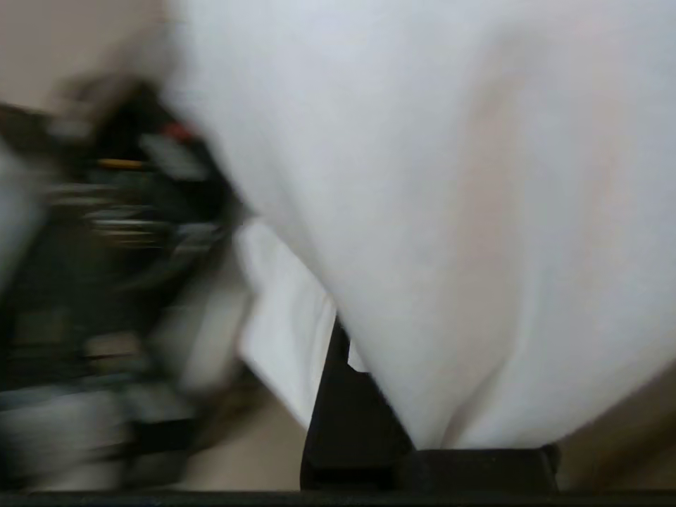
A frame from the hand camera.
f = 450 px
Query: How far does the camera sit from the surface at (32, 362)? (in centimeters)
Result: approx. 40.6 cm
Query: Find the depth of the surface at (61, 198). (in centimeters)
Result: approx. 43.7 cm
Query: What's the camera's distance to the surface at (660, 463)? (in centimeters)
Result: approx. 57.9 cm
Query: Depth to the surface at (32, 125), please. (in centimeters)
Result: approx. 52.5 cm
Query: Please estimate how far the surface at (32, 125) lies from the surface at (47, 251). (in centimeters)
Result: approx. 20.6 cm
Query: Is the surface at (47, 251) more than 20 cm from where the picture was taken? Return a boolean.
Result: true
